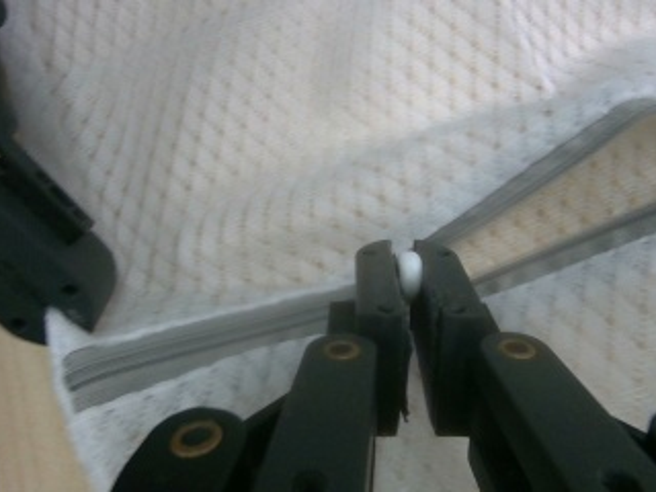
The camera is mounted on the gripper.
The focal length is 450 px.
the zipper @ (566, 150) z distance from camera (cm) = 12.4
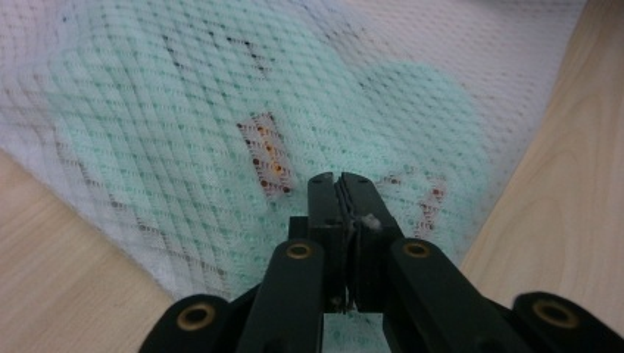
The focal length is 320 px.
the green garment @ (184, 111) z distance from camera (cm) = 11.9
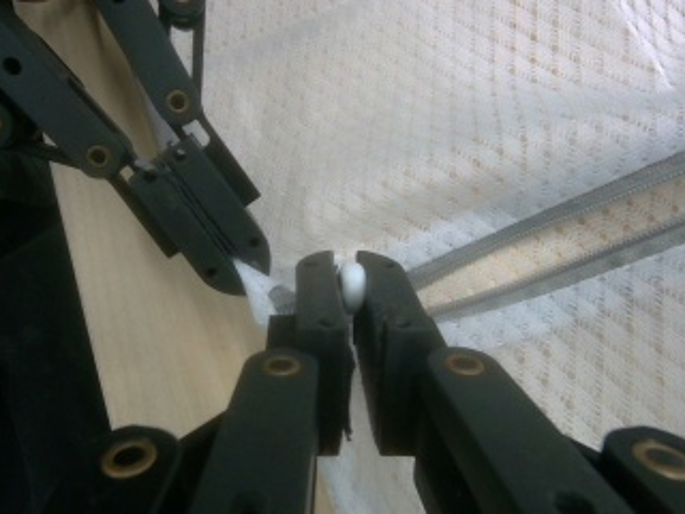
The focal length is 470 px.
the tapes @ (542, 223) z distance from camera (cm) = 14.4
